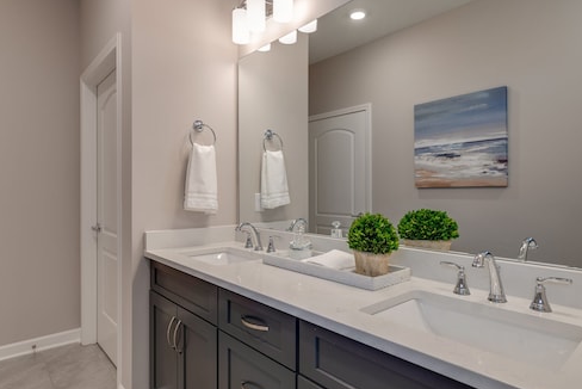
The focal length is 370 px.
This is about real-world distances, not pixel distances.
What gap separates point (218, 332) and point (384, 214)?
797 millimetres

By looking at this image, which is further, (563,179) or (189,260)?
(189,260)

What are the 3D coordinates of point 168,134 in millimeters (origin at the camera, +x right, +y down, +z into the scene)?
(-662, -322, 2016)

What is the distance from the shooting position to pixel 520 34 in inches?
44.6

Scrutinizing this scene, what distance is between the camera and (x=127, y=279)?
1943 millimetres

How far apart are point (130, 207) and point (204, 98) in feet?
2.47

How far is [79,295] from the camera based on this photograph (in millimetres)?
2902

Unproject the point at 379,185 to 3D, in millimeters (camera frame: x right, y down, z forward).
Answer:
(370, -35, 1516)

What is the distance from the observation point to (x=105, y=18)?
233cm

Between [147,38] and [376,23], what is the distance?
1171 millimetres

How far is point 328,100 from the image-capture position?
1.74m

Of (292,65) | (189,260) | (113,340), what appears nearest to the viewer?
(189,260)

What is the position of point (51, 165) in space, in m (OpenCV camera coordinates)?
(-1.80, -0.21, 2.81)

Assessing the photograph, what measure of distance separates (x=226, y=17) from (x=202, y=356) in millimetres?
1908

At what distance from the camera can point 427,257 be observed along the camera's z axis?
1.31 meters

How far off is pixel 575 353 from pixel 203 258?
164 cm

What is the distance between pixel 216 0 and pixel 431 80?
1479mm

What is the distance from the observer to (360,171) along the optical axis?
5.25ft

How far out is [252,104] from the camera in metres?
2.23

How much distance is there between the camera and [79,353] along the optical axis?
105 inches

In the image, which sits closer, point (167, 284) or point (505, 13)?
point (505, 13)

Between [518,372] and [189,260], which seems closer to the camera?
[518,372]

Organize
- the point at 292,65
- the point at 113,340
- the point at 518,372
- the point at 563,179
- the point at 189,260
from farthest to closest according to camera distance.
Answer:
the point at 113,340, the point at 292,65, the point at 189,260, the point at 563,179, the point at 518,372
